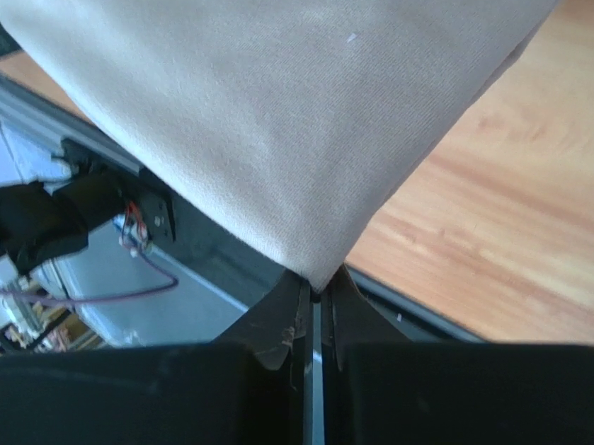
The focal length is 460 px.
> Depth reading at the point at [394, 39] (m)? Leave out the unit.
0.119
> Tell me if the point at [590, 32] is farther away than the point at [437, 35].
Yes
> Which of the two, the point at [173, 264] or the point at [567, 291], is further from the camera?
point at [173, 264]
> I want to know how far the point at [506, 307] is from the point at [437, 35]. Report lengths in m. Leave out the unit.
0.237
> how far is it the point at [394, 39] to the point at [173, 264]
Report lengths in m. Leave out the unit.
0.516
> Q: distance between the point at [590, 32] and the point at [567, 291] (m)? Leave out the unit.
0.151
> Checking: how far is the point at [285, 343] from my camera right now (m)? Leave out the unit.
0.078
